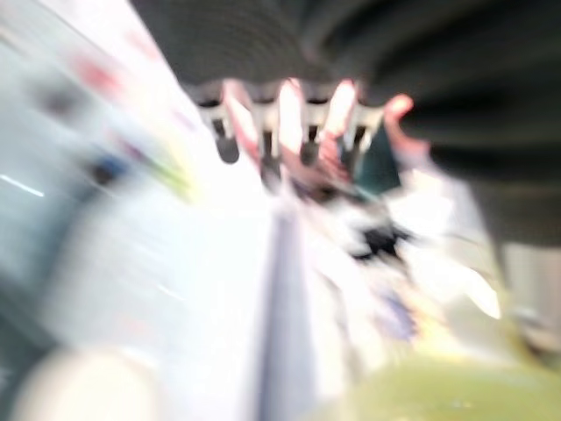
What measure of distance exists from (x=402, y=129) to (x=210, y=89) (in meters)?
0.060

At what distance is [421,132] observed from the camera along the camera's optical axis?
64mm

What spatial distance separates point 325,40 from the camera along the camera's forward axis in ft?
0.208

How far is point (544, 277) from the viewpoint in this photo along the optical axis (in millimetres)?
141

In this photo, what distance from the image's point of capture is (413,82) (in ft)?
0.211

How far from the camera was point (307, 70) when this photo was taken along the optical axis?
0.083m

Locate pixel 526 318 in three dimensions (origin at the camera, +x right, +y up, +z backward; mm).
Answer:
(155, -59, -178)

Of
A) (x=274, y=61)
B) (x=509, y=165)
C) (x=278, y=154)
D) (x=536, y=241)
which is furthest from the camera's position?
(x=278, y=154)

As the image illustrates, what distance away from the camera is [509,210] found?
0.326ft

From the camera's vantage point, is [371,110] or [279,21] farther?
[371,110]

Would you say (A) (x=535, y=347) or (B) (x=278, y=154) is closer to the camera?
(B) (x=278, y=154)

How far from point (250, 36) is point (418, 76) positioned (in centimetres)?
4.0

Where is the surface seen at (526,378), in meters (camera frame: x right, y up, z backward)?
(0.207, -0.130, -0.236)

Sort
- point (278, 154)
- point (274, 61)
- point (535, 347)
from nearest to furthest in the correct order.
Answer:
point (274, 61), point (278, 154), point (535, 347)

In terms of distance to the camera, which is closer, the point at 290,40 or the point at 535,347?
the point at 290,40

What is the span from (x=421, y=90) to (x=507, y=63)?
18 mm

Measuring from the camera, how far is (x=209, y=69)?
77 millimetres

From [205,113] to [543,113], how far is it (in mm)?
97

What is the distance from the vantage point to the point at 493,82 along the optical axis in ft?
0.168

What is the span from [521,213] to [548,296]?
0.088 metres

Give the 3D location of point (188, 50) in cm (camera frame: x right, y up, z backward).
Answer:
(-2.4, 4.3, -6.7)

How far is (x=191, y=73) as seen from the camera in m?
0.077
